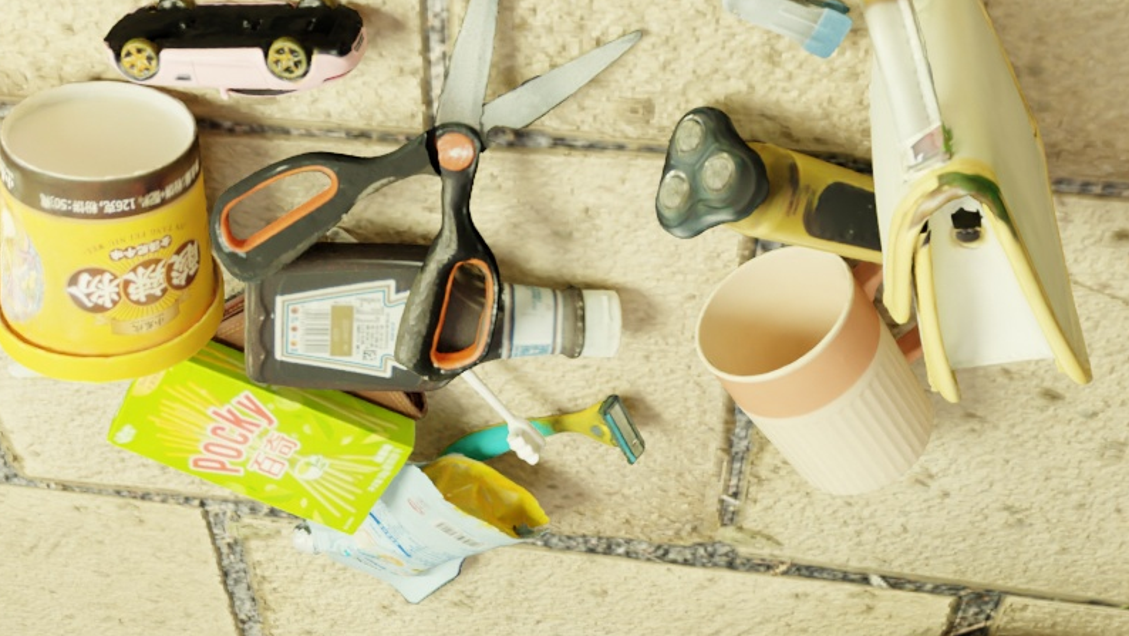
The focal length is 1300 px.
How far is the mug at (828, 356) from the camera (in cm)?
65.7
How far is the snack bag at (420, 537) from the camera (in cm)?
83.3
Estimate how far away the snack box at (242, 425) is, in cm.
74.0
